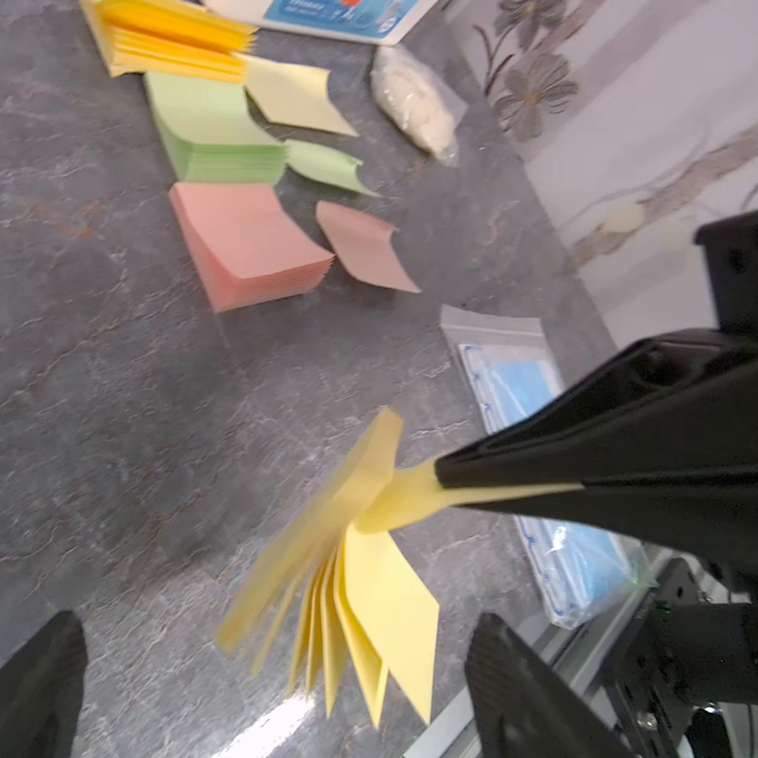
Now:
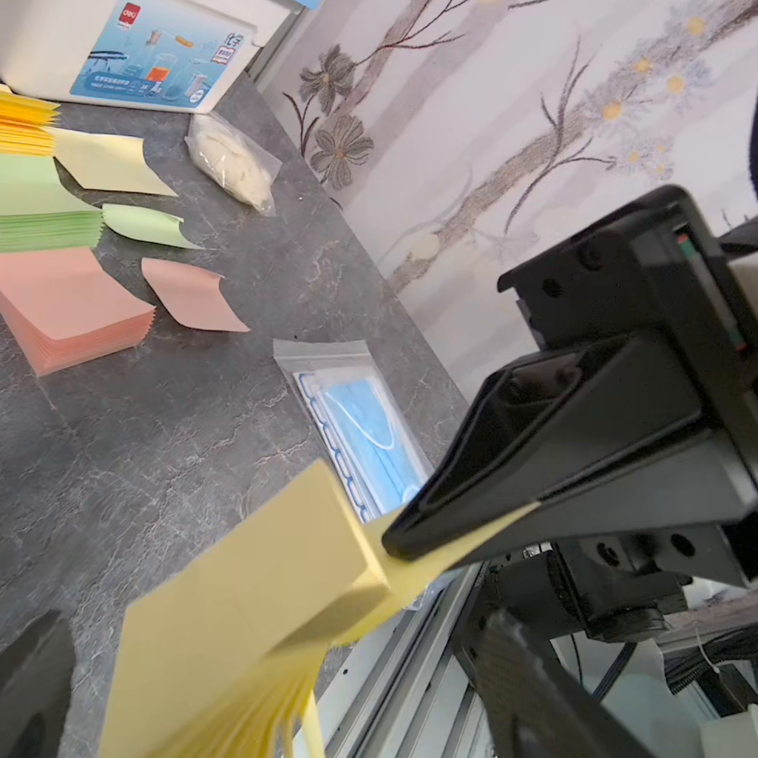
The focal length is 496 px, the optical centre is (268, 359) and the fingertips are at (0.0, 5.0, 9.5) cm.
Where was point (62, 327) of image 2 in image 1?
[243, 265]
